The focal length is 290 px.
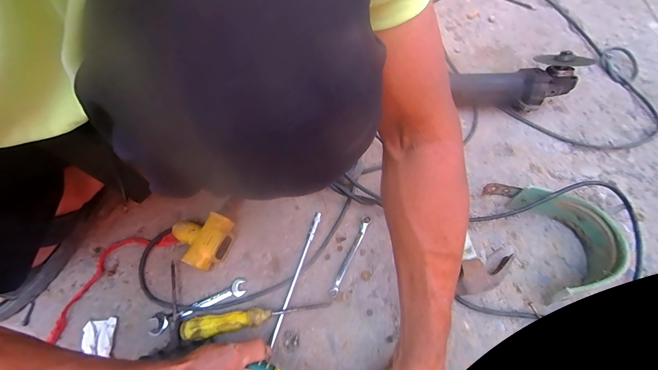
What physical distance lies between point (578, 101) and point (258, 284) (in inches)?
27.85

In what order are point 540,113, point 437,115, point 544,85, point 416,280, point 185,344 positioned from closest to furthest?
point 437,115
point 416,280
point 185,344
point 544,85
point 540,113

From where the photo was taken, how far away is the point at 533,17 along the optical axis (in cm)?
70.9

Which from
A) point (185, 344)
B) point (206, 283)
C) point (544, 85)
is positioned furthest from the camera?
point (544, 85)

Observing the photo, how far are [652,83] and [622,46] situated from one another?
4.30 inches

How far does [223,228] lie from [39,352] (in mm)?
222

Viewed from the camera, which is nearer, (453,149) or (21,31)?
(21,31)

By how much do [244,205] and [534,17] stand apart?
0.817m

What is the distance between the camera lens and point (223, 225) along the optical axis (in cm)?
43.9

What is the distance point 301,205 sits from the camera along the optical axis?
49.7 cm

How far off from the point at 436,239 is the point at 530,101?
1.389 ft

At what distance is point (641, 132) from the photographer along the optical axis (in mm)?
553

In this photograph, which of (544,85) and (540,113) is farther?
(540,113)

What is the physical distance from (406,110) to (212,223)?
0.336m

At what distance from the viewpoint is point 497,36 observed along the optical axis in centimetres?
67.7

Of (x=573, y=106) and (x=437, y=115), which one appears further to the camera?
(x=573, y=106)

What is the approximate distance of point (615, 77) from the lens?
2.007ft

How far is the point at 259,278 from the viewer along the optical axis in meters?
0.443

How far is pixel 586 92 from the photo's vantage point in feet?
1.949

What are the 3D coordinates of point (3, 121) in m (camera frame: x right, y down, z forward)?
(-0.208, -0.040, 0.184)

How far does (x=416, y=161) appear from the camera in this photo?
26.6 centimetres

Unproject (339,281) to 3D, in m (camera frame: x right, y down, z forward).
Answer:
(0.016, 0.146, 0.436)

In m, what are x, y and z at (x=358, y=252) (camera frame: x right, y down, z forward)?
(0.047, 0.109, 0.463)
